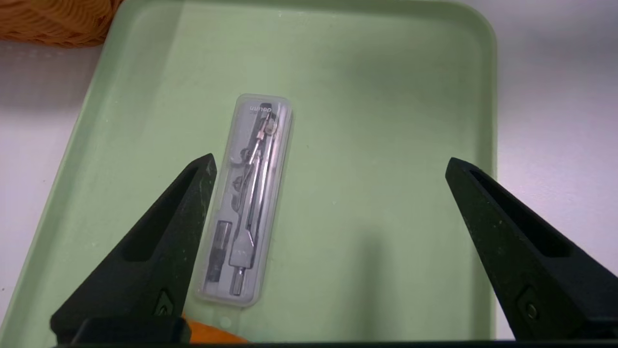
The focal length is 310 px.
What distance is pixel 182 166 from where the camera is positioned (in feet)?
0.67

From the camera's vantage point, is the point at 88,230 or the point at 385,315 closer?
the point at 385,315

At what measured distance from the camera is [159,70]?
0.737ft

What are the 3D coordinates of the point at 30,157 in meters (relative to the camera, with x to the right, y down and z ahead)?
(-0.195, -0.013, 0.216)

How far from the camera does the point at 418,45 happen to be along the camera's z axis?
0.21m

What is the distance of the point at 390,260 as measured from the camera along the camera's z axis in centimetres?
18.0

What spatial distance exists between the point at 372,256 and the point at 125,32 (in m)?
0.24

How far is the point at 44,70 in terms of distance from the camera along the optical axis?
0.766 feet

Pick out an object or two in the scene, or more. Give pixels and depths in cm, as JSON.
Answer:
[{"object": "compass case", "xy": [251, 200], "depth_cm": 18.4}, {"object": "green tray", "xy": [386, 96], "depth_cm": 20.6}]

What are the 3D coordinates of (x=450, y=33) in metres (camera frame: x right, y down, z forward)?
(0.098, -0.099, 0.214)

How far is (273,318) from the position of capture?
17.6cm

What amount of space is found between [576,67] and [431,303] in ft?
0.59

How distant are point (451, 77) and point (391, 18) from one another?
6.1cm

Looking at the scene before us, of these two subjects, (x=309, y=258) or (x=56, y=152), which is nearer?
(x=309, y=258)

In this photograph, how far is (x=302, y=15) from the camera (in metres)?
0.23

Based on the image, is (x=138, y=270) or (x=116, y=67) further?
(x=116, y=67)

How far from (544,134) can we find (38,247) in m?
0.32

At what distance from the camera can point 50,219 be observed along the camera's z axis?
19.4 centimetres
